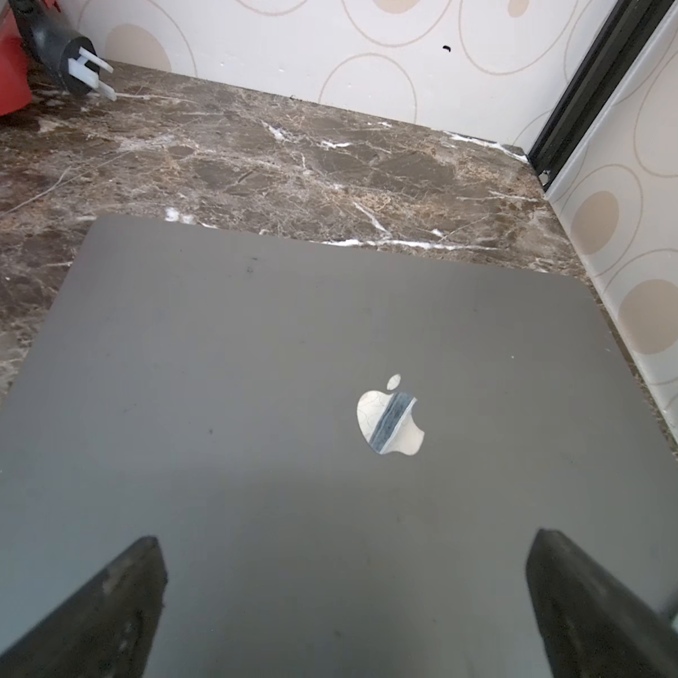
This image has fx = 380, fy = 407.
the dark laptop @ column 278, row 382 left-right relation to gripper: left
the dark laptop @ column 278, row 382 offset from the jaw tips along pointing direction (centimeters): 8.4
